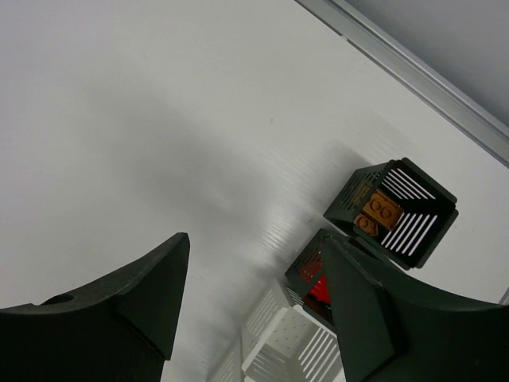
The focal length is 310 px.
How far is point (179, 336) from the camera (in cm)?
37.9
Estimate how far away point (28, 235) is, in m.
0.37
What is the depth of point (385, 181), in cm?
36.8
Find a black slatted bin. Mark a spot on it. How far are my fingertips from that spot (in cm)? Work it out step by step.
Where the fingertips would meet: at (254, 240), depth ≈ 14.9 cm
Black slatted bin: at (391, 206), depth ≈ 38.1 cm
Forward = object depth - fingertip depth = 38.1 - 14.9 = 23.2 cm
Right of the fingertips ≈ 16.3 cm
Down from the fingertips ≈ -0.7 cm
Distance = sqrt(forward^2 + right^2 + down^2) = sqrt(23.2^2 + 16.3^2 + (-0.7)^2) = 28.4 cm
